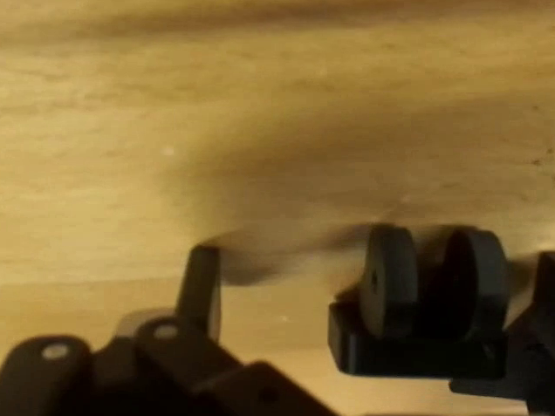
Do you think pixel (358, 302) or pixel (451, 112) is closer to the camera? Pixel (451, 112)
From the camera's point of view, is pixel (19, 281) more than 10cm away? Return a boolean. True
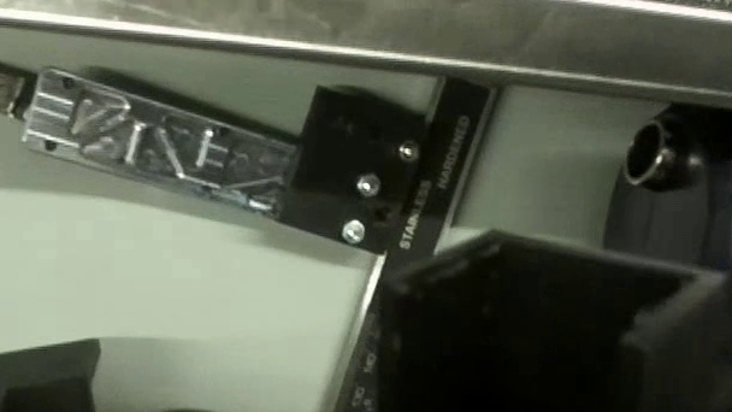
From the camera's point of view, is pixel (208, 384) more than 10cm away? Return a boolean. True
